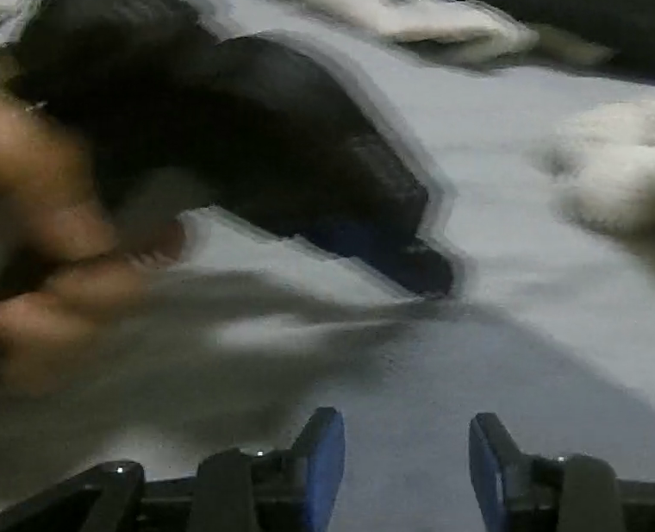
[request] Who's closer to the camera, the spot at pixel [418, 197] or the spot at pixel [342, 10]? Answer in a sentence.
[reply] Weighing the spot at pixel [418, 197] against the spot at pixel [342, 10] for camera distance, the nearer is the spot at pixel [418, 197].
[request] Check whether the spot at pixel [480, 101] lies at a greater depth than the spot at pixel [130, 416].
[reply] yes
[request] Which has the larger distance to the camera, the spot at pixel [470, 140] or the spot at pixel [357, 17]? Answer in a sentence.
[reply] From the camera's viewpoint, the farther of the spot at pixel [470, 140] and the spot at pixel [357, 17] is the spot at pixel [357, 17].
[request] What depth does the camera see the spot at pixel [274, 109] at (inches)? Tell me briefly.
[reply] The spot at pixel [274, 109] sits 6.3 in from the camera.
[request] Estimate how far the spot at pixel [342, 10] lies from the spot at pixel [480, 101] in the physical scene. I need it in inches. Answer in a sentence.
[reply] The spot at pixel [480, 101] and the spot at pixel [342, 10] are 8.6 in apart.
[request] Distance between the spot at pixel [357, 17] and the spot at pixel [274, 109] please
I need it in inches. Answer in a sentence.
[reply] The Euclidean distance from the spot at pixel [357, 17] to the spot at pixel [274, 109] measures 21.2 in.
